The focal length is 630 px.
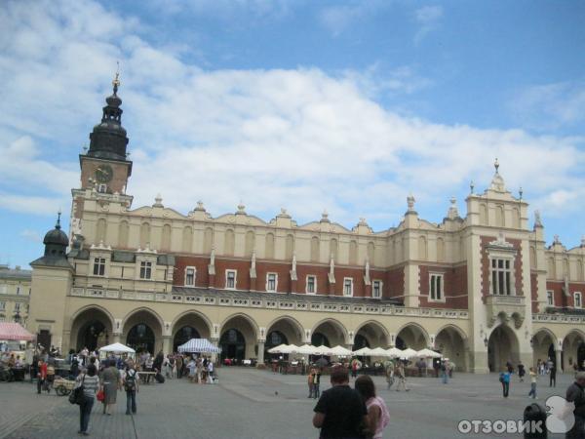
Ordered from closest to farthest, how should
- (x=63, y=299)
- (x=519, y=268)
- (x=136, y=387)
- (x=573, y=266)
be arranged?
(x=136, y=387) < (x=63, y=299) < (x=519, y=268) < (x=573, y=266)

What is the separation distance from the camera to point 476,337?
167 ft

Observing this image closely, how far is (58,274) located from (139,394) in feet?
68.6

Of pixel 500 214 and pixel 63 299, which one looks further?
pixel 500 214

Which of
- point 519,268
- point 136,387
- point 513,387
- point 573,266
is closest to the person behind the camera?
point 136,387

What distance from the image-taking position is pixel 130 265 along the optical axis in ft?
164

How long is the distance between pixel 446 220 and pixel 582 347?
17.5 metres

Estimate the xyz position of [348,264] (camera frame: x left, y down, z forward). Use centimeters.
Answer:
(-508, 411, 5728)

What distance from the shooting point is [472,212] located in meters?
53.5

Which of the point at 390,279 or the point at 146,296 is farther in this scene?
the point at 390,279

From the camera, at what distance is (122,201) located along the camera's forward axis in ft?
209

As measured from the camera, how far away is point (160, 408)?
1953 cm

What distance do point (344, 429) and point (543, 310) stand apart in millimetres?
56187

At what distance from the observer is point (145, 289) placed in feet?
162

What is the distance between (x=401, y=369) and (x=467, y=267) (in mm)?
24957

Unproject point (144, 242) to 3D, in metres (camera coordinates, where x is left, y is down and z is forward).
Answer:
(12.41, 1.92, 53.09)

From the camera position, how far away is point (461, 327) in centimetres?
5138

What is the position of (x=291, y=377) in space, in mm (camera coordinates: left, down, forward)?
(90, 9646, 38719)

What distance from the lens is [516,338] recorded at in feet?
171

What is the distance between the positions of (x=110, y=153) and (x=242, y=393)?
48.8 m

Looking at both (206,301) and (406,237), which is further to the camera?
(406,237)

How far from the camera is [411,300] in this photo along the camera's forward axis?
53.7 m

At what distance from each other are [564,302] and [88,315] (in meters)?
45.3
